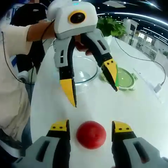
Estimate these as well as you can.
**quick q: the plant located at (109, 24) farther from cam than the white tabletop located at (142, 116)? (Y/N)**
Y

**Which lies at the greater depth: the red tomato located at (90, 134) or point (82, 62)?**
point (82, 62)

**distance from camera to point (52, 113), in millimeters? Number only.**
200

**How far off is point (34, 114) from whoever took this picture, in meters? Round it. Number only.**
0.19

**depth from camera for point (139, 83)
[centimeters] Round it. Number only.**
32

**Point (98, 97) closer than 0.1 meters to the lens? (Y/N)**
N

